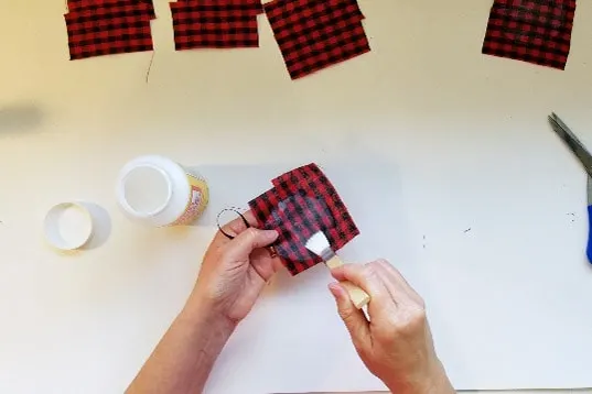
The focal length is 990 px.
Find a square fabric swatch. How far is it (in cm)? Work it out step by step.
Pixel: (303, 215)
Endpoints: (286, 173), (320, 261)
Apparent span = √((320 - 286)² + (261 - 173)²) = 94 px
Physical span ≈ 9.1 cm
Distance from the camera = focal length × physical span / apparent span = 990 × 9.1 / 94 = 95.8 cm
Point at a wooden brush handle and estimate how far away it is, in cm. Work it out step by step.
Pixel: (350, 285)
Endpoints: (331, 259), (364, 305)
Apparent span = √((364 - 331)² + (305 - 259)²) = 57 px
Physical span ≈ 5.0 cm
Distance from the camera = focal length × physical span / apparent span = 990 × 5.0 / 57 = 86.8 cm
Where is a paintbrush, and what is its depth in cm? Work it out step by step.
Pixel: (333, 263)
Endpoints: (312, 236), (364, 304)
Apparent span = √((364 - 312)² + (304 - 236)²) = 86 px
Physical span ≈ 8.0 cm
Distance from the camera = focal length × physical span / apparent span = 990 × 8.0 / 86 = 92.1 cm
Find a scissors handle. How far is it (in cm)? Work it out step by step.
Pixel: (589, 234)
Endpoints: (589, 262), (590, 205)
Apparent span = √((590 - 589)² + (262 - 205)²) = 57 px
Physical span ≈ 5.7 cm
Distance from the camera = focal length × physical span / apparent span = 990 × 5.7 / 57 = 99.0 cm
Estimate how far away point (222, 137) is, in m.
1.002
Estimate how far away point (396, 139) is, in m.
0.997
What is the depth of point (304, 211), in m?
0.941
